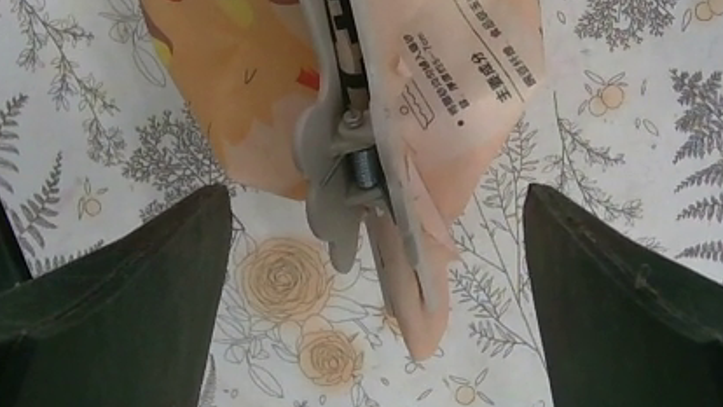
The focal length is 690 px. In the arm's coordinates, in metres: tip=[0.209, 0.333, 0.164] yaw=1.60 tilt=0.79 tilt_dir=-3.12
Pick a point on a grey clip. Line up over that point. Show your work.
Grey clip: pixel (364, 37)
Spot straight below the gripper: (377, 191)
Offset right in the image ~ -0.003 m
Offset up in the image ~ 0.035 m
Image right, in the arm's axes = (cos(yaw), sin(yaw)) = (cos(1.60), sin(1.60)) = (-0.029, 1.000)
Image up, in the arm's axes = (-sin(yaw), cos(yaw)) = (-1.000, -0.029)
Move = offset right * image right + offset up * image up = -0.003 * (-0.029, 1.000) + 0.035 * (-1.000, -0.029) = (-0.035, -0.004) m
Target = tip + move = (0.209, 0.333) + (-0.035, -0.004) = (0.174, 0.329) m
Length of the move = sqrt((-0.035)**2 + (-0.004)**2) = 0.035 m
Lined up already (within 0.02 m)? 0.035 >= 0.02, so no
